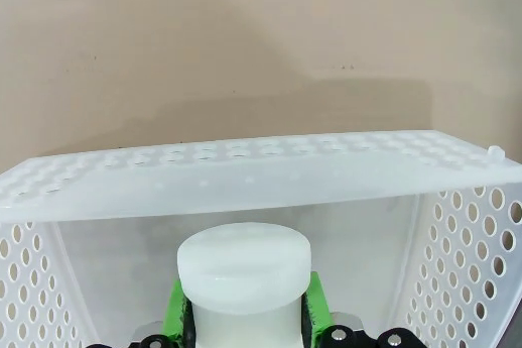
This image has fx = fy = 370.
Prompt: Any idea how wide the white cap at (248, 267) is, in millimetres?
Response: Looks like 48 millimetres.

